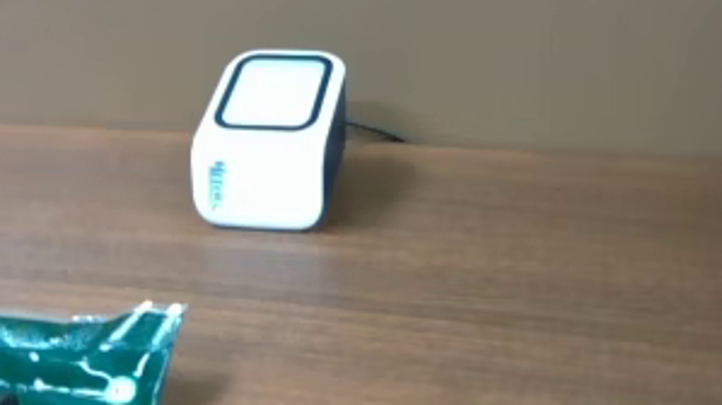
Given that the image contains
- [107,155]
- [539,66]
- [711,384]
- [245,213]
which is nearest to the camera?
[711,384]

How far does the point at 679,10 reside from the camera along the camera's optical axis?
0.55 m

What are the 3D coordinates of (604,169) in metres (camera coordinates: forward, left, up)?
(0.593, -0.189, 0.025)

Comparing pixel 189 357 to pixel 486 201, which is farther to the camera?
pixel 486 201

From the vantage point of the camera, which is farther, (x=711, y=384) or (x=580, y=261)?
(x=580, y=261)

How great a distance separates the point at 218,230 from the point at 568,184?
253 millimetres

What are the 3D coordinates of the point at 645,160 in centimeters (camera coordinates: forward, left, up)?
(60.2, -22.5, 3.3)

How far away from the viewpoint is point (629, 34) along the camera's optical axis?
0.57 meters

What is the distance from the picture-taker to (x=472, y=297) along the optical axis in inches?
17.81

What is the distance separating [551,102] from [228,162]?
0.26 meters

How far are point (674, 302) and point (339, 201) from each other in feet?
0.78

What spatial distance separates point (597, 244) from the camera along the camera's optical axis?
0.50m

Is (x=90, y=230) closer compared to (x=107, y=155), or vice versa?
(x=90, y=230)

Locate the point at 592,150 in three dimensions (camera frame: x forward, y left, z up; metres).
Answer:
(0.620, -0.188, 0.042)

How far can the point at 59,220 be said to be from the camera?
55.8cm

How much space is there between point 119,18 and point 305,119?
9.07 inches

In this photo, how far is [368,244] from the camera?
511 millimetres

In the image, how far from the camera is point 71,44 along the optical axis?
2.233ft

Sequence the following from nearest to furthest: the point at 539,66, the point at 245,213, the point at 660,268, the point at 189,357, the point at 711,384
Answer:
the point at 711,384
the point at 189,357
the point at 660,268
the point at 245,213
the point at 539,66

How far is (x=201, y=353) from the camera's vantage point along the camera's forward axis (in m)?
0.42

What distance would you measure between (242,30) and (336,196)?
0.560 feet

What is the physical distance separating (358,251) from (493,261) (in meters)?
0.09

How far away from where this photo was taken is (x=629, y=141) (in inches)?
23.93
